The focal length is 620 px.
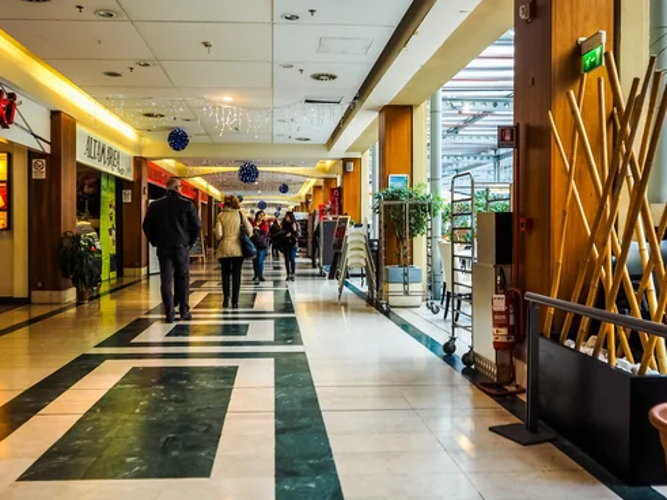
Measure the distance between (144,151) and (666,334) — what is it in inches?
509

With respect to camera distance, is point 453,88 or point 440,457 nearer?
point 440,457

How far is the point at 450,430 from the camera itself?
308 cm

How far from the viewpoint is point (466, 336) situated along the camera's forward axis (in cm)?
597

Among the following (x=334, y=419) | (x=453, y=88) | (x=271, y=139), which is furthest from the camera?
(x=271, y=139)

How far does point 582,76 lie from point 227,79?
567 centimetres

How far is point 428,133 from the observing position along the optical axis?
963 centimetres

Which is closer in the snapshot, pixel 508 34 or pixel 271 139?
pixel 508 34

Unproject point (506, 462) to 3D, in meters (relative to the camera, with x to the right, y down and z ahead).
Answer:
(0.74, 0.91, 2.65)

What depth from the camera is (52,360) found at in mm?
4744

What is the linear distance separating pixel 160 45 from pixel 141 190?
7.22 m

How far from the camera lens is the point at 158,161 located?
15.6 metres

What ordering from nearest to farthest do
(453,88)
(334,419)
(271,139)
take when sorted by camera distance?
1. (334,419)
2. (453,88)
3. (271,139)

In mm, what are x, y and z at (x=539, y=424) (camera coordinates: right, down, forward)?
(1062, 896, 3171)

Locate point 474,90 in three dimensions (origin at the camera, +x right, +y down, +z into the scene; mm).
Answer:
(2288, -2583, 9872)

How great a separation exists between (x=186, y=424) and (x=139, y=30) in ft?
14.9

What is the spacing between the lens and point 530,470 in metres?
2.56

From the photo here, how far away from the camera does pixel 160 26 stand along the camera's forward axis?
612 centimetres

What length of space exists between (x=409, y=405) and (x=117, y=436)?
1548 mm

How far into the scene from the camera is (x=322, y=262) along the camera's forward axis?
14.6m

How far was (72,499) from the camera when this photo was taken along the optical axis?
231 cm

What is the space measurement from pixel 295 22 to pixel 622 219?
376cm

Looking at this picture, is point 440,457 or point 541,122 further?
point 541,122
